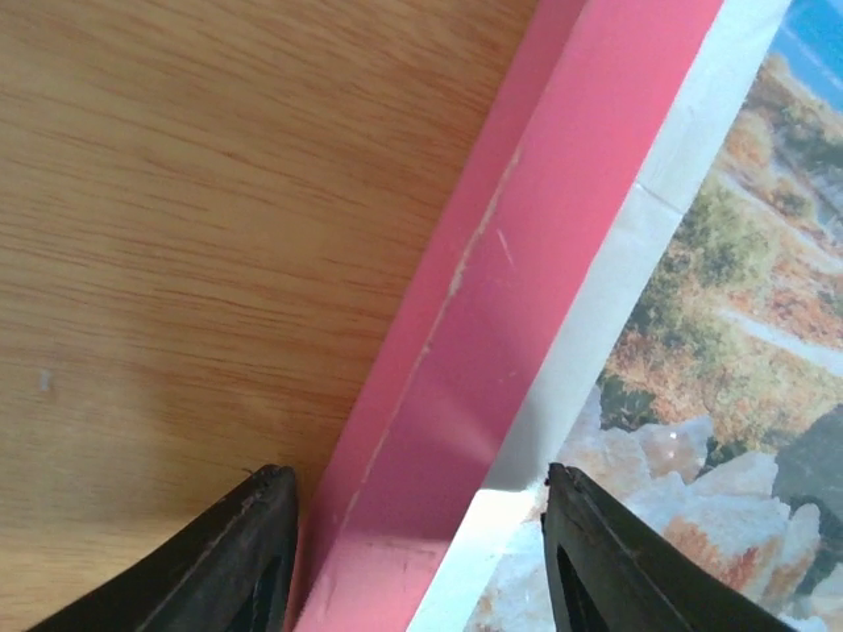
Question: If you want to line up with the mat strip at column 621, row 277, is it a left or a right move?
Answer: right

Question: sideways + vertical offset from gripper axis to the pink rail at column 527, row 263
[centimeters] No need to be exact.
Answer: right by 2 cm / up by 4 cm

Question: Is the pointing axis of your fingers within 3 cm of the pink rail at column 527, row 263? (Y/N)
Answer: N

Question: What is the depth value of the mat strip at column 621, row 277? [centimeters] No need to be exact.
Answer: roughly 10 cm

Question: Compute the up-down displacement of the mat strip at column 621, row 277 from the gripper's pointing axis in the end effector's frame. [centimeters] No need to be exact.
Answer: up by 3 cm

